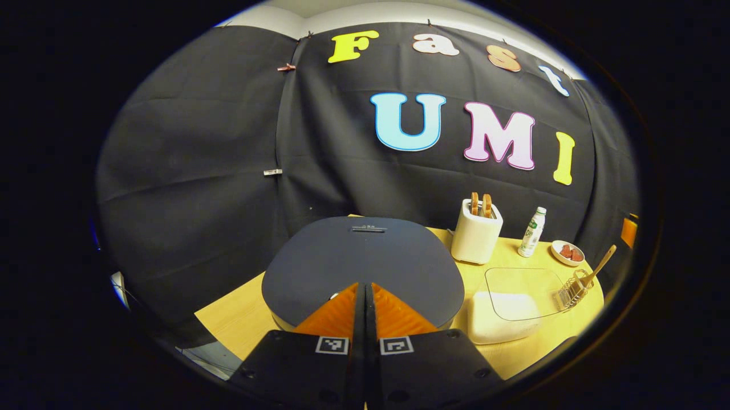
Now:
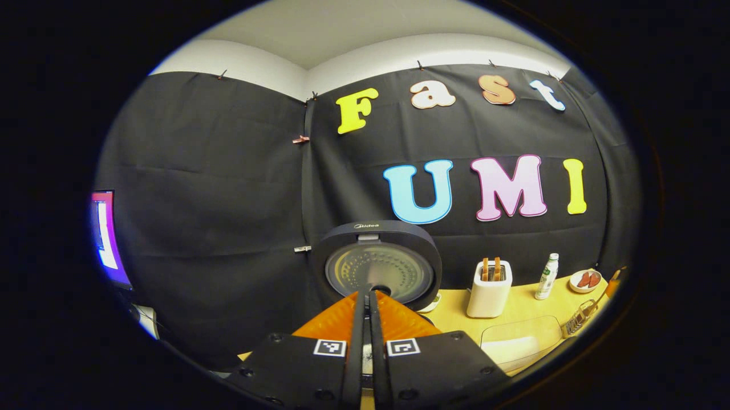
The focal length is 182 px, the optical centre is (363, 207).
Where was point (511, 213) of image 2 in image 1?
[499, 159]
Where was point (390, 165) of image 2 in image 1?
[379, 91]
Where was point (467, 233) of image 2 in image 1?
[452, 169]
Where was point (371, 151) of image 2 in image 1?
[361, 77]
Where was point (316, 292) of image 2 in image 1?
[285, 225]
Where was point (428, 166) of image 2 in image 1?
[420, 97]
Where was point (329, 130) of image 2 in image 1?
[319, 60]
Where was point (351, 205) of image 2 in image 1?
[331, 126]
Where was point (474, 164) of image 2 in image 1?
[468, 105]
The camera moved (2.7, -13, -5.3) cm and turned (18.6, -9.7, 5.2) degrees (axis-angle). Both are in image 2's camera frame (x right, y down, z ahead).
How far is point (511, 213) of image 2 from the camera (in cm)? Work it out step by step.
Same point in image 1: (499, 159)
Lens distortion: too large to triangulate
Depth ≈ 60.4 cm
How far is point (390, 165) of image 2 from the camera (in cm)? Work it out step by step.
Same point in image 1: (379, 91)
Lens distortion: too large to triangulate
Depth ≈ 85.5 cm
